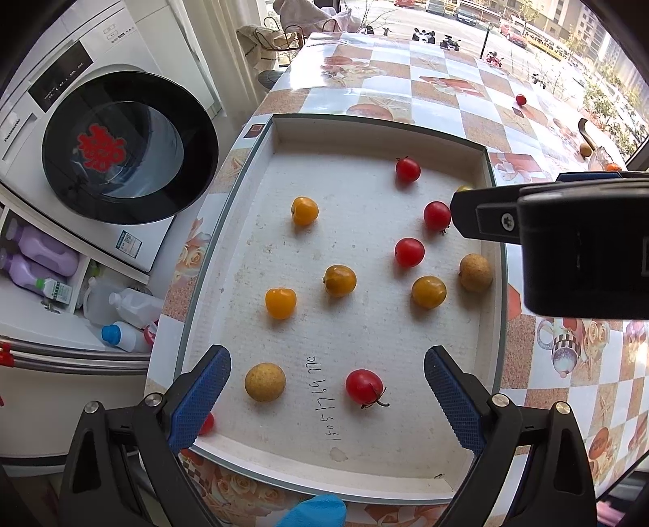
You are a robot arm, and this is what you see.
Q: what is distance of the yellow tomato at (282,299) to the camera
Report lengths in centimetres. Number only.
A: 16.3
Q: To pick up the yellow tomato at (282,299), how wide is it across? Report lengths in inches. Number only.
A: 0.8
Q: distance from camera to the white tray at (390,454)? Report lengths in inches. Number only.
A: 5.5
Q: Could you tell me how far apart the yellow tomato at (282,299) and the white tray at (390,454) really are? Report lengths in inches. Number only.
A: 5.3
